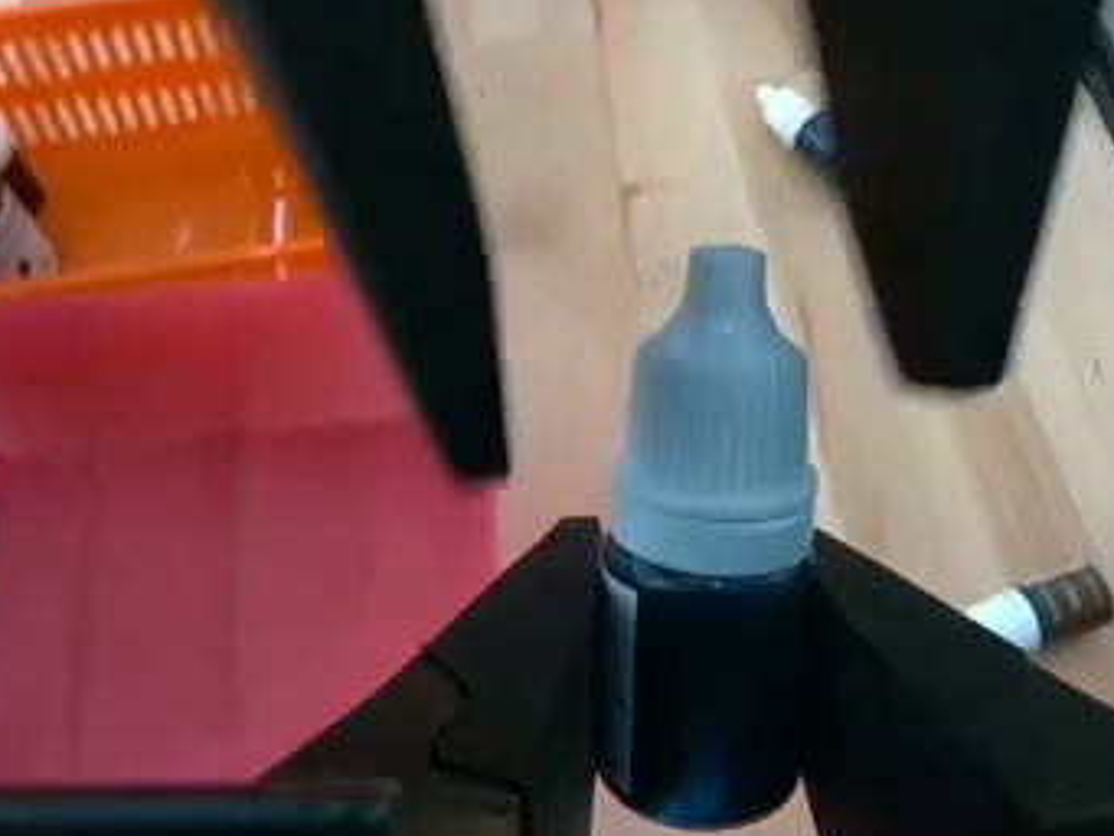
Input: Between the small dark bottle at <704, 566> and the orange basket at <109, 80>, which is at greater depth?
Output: orange basket
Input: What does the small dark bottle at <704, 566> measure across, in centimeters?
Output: 1.7
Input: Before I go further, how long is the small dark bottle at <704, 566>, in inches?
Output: 1.9
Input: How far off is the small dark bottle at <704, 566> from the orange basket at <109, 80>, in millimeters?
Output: 347
